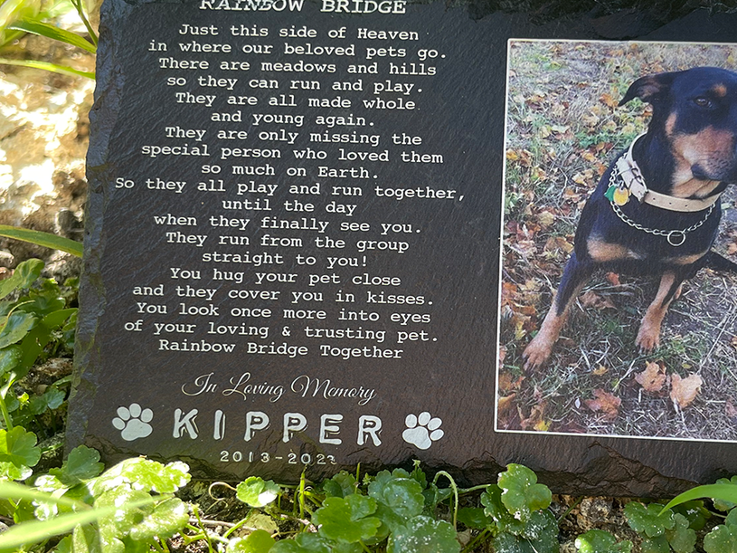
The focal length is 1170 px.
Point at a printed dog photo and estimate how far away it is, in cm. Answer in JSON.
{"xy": [656, 243], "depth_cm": 39.8}
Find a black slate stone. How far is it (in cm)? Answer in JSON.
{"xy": [425, 270], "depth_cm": 39.9}
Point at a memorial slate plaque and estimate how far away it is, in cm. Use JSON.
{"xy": [455, 234], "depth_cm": 40.1}
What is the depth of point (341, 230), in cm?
40.3
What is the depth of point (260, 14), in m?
0.41
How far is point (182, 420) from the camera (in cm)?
39.6
